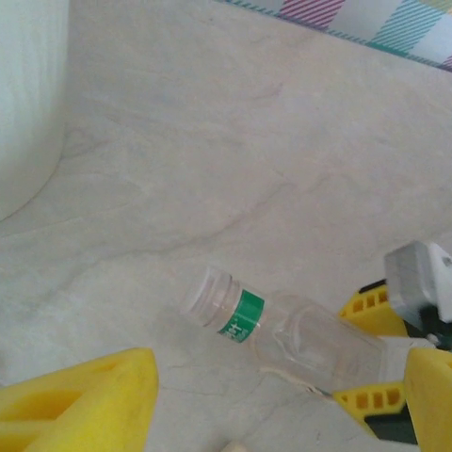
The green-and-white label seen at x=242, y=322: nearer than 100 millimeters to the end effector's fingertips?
nope
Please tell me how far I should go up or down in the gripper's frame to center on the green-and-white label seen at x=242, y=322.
97 millimeters down
